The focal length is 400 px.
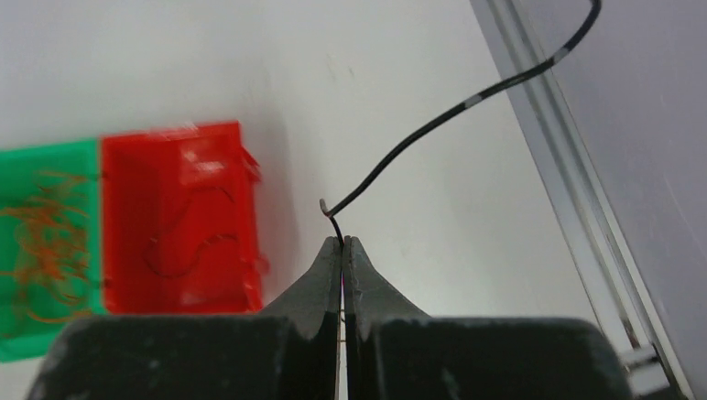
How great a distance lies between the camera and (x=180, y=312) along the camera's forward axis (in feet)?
1.216

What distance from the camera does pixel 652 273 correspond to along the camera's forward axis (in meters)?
0.411

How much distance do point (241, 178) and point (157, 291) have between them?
149 mm

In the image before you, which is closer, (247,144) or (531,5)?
(247,144)

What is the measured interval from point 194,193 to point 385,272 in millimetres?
206

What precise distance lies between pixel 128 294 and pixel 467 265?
1.006 ft

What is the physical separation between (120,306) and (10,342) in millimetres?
112

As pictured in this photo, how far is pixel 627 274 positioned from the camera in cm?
40.8

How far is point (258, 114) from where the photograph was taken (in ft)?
1.356

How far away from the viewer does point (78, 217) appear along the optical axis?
14.69 inches

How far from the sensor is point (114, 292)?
308mm

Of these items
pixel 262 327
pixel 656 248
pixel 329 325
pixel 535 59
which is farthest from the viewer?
pixel 535 59

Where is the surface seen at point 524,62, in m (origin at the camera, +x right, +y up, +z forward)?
(0.193, 0.155, 0.448)

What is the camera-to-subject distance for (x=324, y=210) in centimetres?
39.2

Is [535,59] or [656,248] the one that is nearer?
[656,248]

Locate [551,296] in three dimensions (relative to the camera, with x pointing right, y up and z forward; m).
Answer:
(0.192, -0.093, 0.386)

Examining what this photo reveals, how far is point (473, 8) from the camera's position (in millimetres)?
448

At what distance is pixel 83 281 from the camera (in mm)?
375

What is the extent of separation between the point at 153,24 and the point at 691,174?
54.6 cm

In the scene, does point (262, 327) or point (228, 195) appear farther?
point (228, 195)

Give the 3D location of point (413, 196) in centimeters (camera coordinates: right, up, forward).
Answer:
(6.0, 0.4, 40.0)

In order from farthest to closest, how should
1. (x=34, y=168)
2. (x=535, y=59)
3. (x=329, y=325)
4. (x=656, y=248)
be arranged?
1. (x=535, y=59)
2. (x=656, y=248)
3. (x=34, y=168)
4. (x=329, y=325)

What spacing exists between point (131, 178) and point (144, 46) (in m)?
0.173
